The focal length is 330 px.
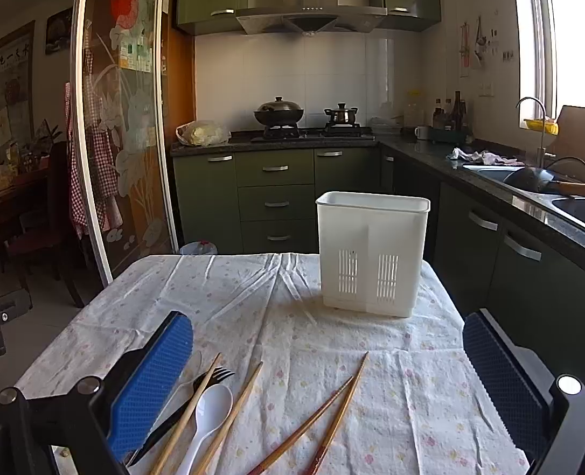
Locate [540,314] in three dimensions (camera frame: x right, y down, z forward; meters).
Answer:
(0.454, 0.151, 0.478)

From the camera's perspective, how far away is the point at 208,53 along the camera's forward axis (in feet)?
6.972

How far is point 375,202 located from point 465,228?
1.774ft

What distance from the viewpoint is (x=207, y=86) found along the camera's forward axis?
7.283 feet

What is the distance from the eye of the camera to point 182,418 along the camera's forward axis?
0.280 m

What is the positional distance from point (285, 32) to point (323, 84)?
486 mm

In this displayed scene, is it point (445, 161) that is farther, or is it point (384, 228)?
point (445, 161)

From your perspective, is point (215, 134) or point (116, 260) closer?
point (116, 260)

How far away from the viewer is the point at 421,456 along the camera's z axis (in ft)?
0.758

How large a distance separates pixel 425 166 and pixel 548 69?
847 mm

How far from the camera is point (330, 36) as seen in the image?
205.8 cm

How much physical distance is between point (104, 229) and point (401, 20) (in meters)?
2.112

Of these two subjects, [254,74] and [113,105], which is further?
[254,74]

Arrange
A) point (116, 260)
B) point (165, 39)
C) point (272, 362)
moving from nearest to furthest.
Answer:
point (272, 362), point (116, 260), point (165, 39)

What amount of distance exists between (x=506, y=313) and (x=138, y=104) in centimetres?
177.9

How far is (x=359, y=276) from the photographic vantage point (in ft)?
1.416

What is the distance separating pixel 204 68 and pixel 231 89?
271 millimetres

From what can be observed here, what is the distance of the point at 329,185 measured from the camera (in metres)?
1.942

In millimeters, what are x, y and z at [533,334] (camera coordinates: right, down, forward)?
(456, 194, 497)

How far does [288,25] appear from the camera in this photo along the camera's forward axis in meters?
1.871

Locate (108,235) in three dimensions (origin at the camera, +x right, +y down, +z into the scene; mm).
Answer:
(-806, -1, 1288)

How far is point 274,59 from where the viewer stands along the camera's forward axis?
2.135 meters

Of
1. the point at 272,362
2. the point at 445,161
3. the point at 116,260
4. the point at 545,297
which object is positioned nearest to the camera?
the point at 272,362
